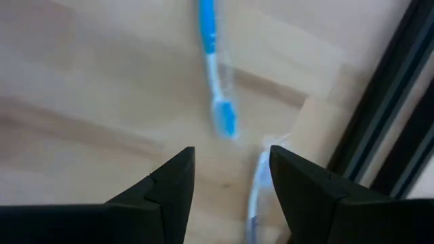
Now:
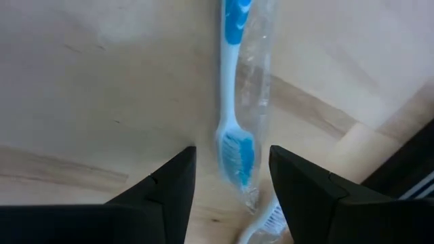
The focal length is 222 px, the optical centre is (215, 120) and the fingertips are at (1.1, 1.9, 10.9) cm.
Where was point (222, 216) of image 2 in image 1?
[231, 181]
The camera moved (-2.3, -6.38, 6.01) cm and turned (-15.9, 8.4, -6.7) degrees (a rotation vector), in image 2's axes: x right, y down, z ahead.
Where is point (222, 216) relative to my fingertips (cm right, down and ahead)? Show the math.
Match in image 1: (231, 181)
Lens distortion: small
With the camera's turn undone = (231, 181) rotated by (15.9, -8.4, 6.7) degrees = (195, 118)
Disparity in y = 118 - 216 = -98 px
Pixels from centre = 118 - 120 = -2 px
Depth = (focal length · move down - pixels from centre · move ahead) / disparity = (222 · (-6.38) - (-2) · 6.01) / (-98) = (-1416.36 - (-12.02)) / (-98) = -1404.34 / (-98) = 14.3 cm
Right of the camera = (x - centre x) · depth / focal length = (222 - 215) · 14.3 / 222 = 0.5 cm
Down from the camera = (y - centre y) · depth / focal length = (216 - 120) · 14.3 / 222 = 6.2 cm
Offset = (right, down, depth) - fingertips = (0.5, 6.2, 14.3) - (1.1, 1.9, 10.9) = (-0.6, 4.3, 3.4) cm
Between the fingers? no
